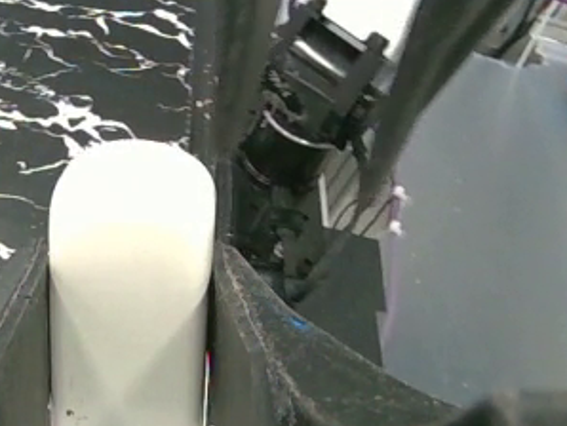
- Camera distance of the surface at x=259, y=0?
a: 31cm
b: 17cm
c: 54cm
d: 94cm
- b: 17cm
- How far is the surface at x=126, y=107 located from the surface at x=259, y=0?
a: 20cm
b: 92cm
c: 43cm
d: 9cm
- c: 43cm
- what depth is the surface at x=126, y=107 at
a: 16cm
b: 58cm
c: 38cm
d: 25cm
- b: 58cm
